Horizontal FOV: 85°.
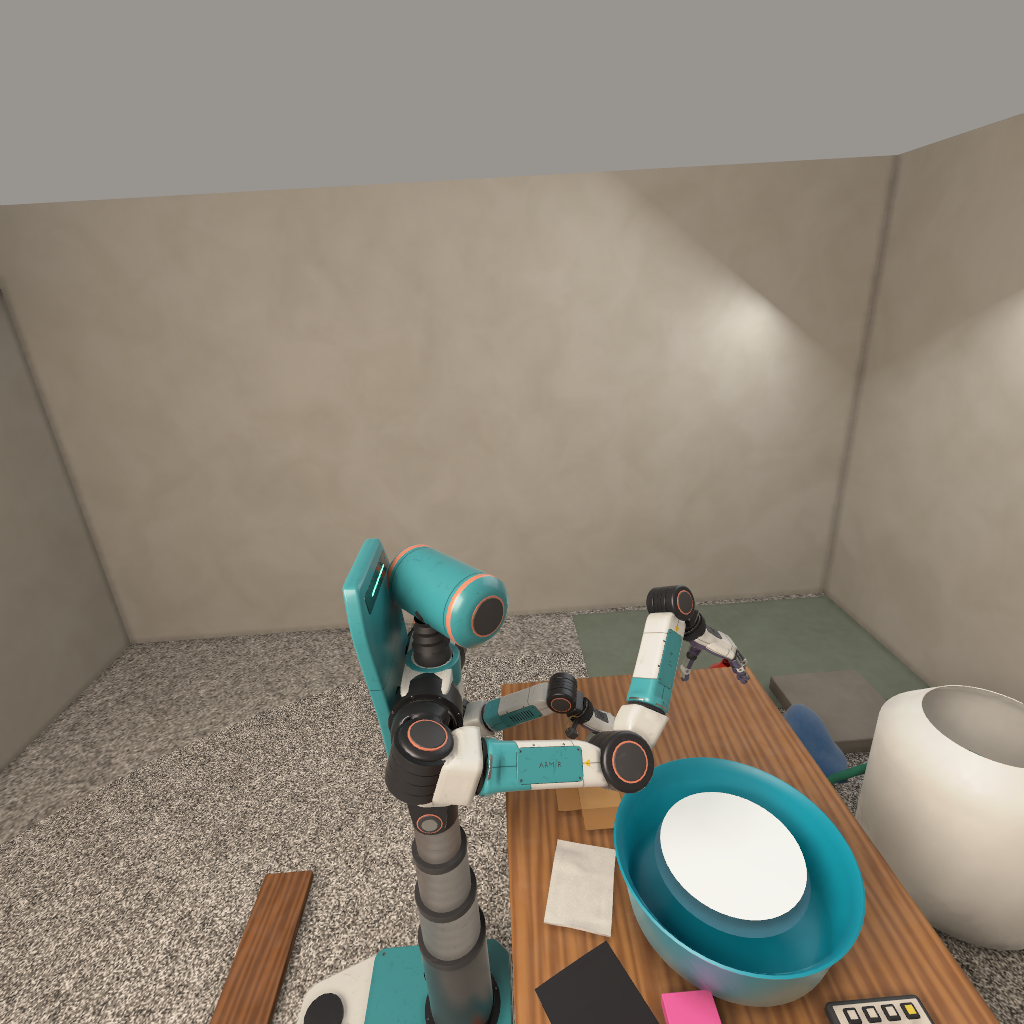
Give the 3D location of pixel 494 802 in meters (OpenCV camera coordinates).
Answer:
(-0.072, 1.189, 2.279)

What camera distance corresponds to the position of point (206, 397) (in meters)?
2.993

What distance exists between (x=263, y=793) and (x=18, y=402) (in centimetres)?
230.6

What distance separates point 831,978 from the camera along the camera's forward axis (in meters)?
0.984

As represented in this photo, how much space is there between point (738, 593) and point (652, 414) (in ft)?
4.426

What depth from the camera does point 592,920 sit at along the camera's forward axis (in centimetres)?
109.2

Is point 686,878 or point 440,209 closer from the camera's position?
point 686,878

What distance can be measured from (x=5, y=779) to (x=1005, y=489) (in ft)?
14.855

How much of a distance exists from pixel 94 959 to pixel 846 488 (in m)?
3.994

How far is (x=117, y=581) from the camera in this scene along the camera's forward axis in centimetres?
336.4

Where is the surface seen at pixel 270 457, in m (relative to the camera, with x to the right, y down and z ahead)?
(-1.357, -0.306, 3.130)

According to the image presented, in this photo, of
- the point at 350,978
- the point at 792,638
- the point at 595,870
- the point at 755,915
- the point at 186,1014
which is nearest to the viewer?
the point at 755,915

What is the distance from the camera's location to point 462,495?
10.715 feet

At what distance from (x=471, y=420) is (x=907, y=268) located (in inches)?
90.16

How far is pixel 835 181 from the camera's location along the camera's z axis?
9.040 ft

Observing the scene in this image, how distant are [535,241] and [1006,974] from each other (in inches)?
127.30

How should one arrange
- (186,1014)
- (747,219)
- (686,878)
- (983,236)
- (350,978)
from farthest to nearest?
(747,219), (983,236), (186,1014), (350,978), (686,878)

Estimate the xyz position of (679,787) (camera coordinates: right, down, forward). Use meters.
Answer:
(0.380, 0.624, 1.262)

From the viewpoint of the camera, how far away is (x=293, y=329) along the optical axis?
9.477 ft

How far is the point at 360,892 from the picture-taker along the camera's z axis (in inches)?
77.34

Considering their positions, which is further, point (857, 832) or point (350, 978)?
point (350, 978)

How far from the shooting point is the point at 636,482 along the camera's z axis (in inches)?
129.42

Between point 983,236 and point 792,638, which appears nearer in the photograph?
point 983,236
